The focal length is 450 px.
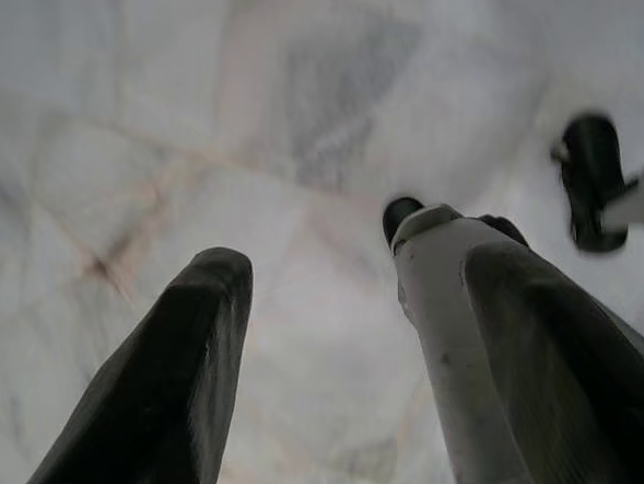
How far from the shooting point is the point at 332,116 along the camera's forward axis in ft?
1.99

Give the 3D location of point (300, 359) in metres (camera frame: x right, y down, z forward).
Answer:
(-0.033, 0.184, 0.705)

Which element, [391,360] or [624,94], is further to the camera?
[391,360]

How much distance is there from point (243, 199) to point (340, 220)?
14.5 cm

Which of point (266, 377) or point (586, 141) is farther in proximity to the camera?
point (266, 377)

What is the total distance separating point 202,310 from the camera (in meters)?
0.07

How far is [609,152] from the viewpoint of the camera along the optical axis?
1.838 feet

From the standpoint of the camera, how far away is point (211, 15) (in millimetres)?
591

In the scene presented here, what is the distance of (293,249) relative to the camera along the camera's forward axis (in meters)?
0.67

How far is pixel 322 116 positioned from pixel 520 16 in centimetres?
28.0

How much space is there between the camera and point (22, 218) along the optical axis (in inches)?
27.23

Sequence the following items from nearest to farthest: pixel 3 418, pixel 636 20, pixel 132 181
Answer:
1. pixel 636 20
2. pixel 132 181
3. pixel 3 418

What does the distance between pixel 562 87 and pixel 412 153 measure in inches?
8.15

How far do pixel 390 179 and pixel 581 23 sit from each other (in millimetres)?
302

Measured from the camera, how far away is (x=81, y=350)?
74.8cm

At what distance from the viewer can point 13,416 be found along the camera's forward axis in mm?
803

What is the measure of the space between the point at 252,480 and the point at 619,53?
0.84 meters

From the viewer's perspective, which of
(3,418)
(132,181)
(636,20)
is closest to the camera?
(636,20)

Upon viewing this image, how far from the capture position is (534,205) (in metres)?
0.61

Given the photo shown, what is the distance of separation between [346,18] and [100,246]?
490 mm

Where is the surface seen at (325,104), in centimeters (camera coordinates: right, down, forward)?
(0.6, -18.8, 60.5)

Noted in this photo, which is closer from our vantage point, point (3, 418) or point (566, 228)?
point (566, 228)

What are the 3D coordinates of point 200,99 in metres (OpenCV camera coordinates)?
(-0.167, -0.199, 0.619)
